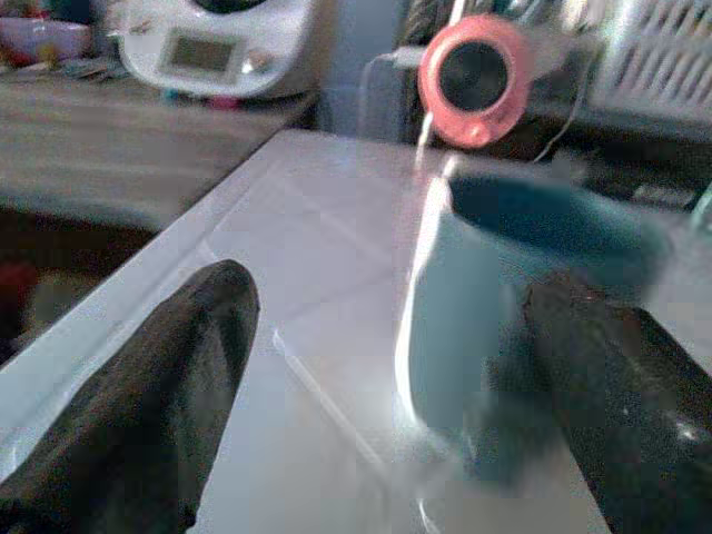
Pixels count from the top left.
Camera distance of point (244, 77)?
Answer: 66.4 centimeters.
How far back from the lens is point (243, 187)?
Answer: 40.4 centimeters.
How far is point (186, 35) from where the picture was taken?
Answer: 69.0 centimeters.
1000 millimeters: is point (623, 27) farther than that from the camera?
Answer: Nope.
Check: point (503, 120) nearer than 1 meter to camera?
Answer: Yep.
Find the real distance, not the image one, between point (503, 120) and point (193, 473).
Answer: 58.3 centimeters.
